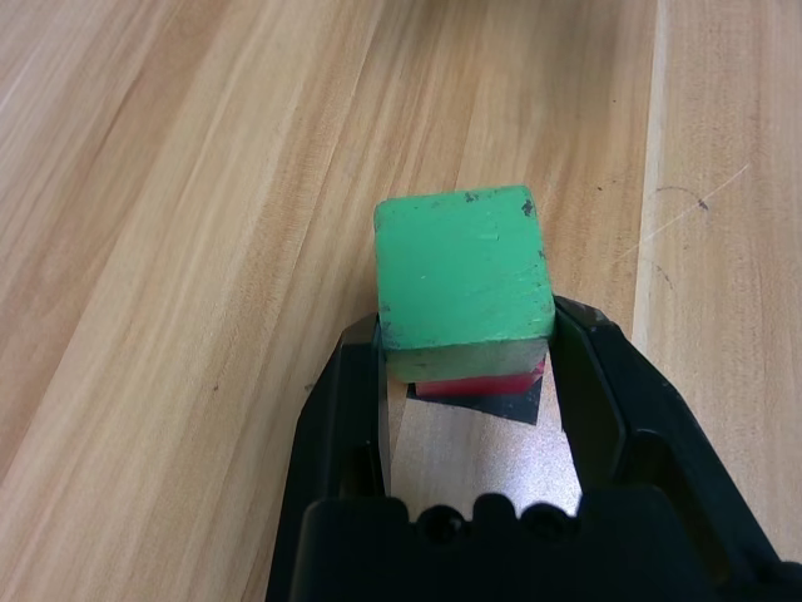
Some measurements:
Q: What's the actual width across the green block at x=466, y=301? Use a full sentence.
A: Width-wise, the green block at x=466, y=301 comes in at 40 mm.
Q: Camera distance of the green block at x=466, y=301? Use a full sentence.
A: The distance from the camera to the green block at x=466, y=301 is 116 mm.
